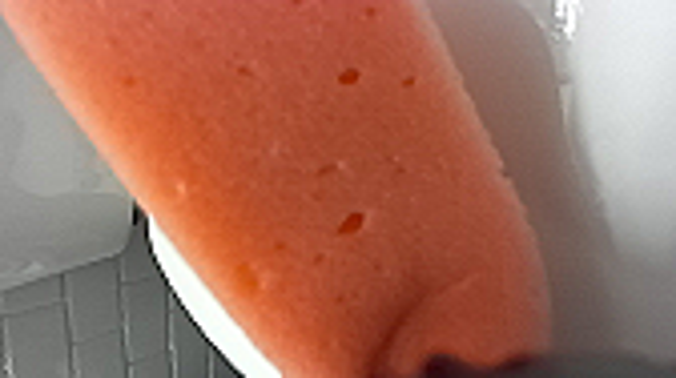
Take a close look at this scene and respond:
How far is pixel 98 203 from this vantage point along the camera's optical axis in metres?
0.434

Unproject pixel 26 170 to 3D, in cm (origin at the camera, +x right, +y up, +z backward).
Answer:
(-33.0, 2.3, -38.1)

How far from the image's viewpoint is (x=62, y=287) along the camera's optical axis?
570 millimetres

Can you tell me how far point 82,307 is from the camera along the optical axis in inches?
23.38

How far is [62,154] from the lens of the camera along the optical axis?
0.399 meters

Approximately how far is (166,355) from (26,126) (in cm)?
51.4

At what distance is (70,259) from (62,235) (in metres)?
0.042

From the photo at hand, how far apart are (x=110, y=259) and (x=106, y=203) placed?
22.6cm

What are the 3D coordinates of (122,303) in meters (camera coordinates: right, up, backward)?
(-0.374, -0.203, -0.635)

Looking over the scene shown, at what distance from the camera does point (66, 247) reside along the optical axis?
16.93 inches

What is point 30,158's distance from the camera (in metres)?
0.381

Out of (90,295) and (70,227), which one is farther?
(90,295)

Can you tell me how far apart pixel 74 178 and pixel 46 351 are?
14.06 inches

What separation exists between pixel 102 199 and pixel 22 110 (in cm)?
12.4

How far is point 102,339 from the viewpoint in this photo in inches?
24.44

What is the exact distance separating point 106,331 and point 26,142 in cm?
39.6

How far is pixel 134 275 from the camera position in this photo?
0.642 meters

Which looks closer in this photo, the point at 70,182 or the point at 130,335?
the point at 70,182

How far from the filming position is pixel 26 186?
0.383 m

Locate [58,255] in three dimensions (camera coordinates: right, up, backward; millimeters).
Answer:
(-332, -78, -428)
